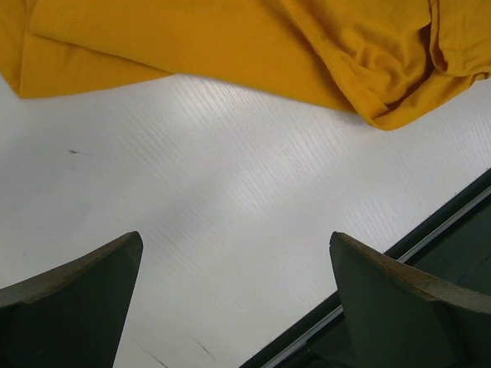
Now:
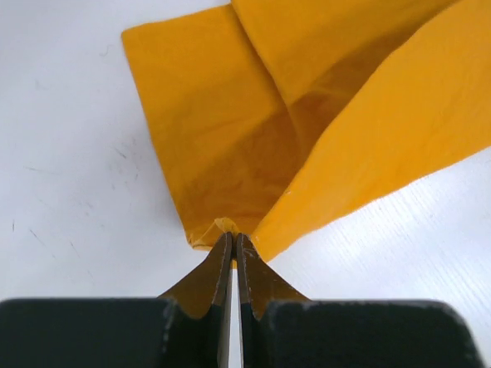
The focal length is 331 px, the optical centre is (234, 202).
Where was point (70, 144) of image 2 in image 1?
out of view
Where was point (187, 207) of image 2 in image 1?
out of view
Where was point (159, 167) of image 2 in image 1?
out of view
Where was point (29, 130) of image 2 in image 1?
out of view
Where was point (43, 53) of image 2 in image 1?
out of view
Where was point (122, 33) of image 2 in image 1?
out of view
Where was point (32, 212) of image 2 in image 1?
out of view
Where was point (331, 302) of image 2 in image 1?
on the gripper
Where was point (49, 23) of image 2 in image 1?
out of view
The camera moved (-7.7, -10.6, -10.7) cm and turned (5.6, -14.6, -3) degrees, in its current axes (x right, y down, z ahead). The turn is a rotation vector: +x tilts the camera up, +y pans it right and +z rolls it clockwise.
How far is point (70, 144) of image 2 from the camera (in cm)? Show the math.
Match in image 1: out of view, so can't triangulate
Depth by eye ≈ 36.3 cm
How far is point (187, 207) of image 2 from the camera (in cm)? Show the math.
Match in image 1: out of view, so can't triangulate
Depth by eye ≈ 36.4 cm
